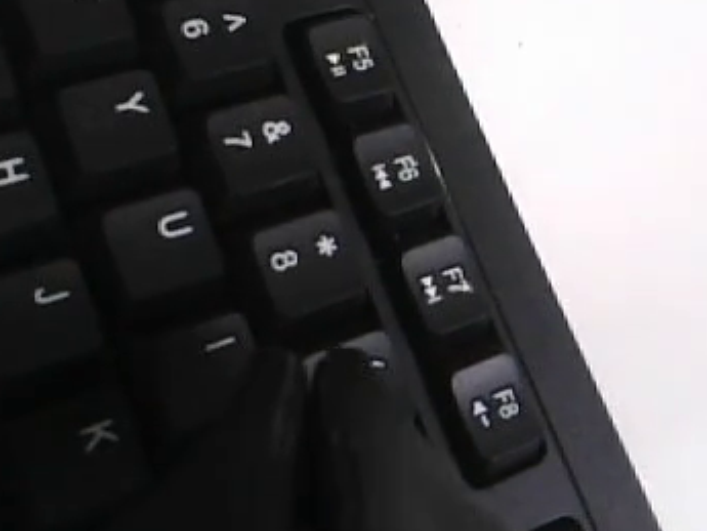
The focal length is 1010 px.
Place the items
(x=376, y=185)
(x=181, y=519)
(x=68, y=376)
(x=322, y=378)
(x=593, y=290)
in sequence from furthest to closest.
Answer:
(x=593, y=290) > (x=376, y=185) > (x=68, y=376) > (x=322, y=378) > (x=181, y=519)

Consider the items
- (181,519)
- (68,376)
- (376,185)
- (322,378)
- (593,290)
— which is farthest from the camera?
(593,290)

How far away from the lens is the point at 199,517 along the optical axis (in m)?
0.079

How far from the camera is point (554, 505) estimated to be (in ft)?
0.501

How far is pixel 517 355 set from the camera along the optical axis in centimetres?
15.7

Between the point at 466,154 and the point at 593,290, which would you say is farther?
the point at 593,290

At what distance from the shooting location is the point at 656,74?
0.211 meters

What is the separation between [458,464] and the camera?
150 mm

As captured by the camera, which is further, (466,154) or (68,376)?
(466,154)

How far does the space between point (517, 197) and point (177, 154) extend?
7.4 centimetres

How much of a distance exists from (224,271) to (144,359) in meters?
0.017

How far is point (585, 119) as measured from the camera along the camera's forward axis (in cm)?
20.2

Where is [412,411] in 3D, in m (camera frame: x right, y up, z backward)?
(0.008, -0.021, -0.146)

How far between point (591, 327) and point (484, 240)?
0.137 ft

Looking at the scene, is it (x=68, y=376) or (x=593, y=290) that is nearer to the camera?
(x=68, y=376)

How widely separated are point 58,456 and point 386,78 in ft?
0.246

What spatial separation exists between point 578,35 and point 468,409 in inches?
3.69

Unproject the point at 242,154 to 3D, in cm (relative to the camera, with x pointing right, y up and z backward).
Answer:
(-1.6, 1.6, -14.7)

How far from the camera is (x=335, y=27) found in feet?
0.518

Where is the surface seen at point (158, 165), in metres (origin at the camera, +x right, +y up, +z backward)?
(-0.028, 0.014, -0.144)

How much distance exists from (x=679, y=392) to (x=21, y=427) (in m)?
0.121

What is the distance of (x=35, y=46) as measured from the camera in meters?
0.141

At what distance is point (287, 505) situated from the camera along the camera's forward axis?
8.4 cm
